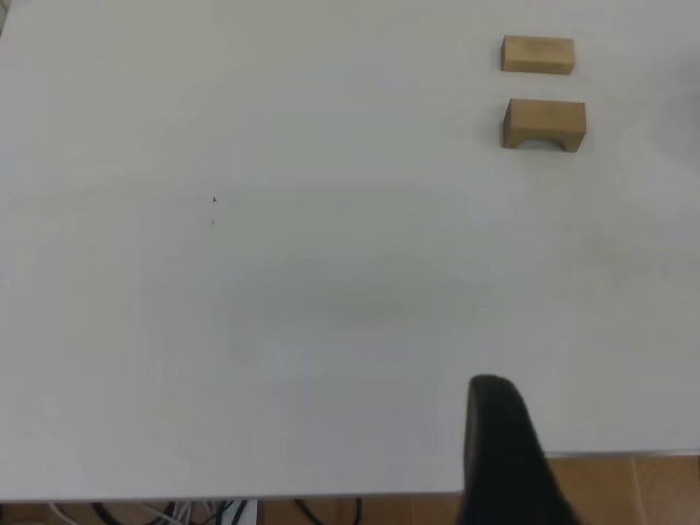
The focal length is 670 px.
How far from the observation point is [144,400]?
1.529ft

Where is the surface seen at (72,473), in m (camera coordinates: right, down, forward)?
(-0.188, 0.134, 0.446)

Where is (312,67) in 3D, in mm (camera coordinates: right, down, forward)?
(-40, -179, 592)

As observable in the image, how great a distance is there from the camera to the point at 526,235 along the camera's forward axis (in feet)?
1.704

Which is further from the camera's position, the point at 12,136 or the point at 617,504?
the point at 617,504

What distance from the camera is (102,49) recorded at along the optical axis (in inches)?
23.69

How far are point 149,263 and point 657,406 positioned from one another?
0.380m

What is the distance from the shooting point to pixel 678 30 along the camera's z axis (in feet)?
1.991

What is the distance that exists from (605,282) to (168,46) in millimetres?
423

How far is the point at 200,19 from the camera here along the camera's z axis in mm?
617

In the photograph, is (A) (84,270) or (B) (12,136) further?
(B) (12,136)

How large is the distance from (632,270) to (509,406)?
17.27 inches

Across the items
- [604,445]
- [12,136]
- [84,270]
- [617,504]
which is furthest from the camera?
[617,504]

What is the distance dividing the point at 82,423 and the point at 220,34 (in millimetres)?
357

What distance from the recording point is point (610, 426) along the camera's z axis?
457 millimetres

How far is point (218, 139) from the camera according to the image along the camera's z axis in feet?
1.836

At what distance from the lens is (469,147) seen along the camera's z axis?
555mm
